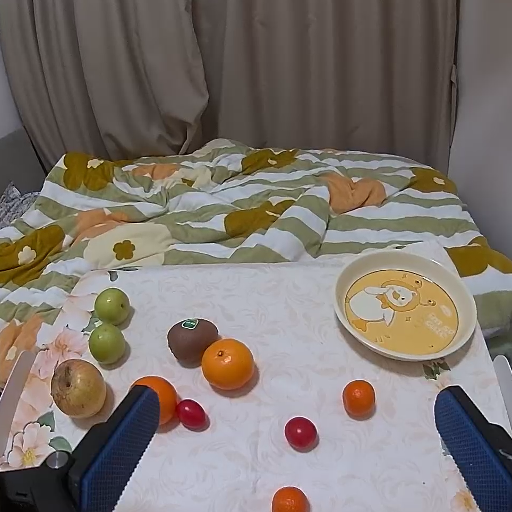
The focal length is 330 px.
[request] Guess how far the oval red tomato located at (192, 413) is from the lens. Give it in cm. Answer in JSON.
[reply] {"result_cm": 31.7}
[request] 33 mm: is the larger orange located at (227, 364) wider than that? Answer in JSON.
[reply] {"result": true}
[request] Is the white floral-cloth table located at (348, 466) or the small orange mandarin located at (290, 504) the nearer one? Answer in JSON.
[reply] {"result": "small orange mandarin"}
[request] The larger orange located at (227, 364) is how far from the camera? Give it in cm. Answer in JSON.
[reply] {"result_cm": 33.6}
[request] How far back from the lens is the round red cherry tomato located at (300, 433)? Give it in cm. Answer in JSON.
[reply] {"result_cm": 30.1}
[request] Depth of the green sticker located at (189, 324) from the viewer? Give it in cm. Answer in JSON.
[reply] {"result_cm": 37.7}
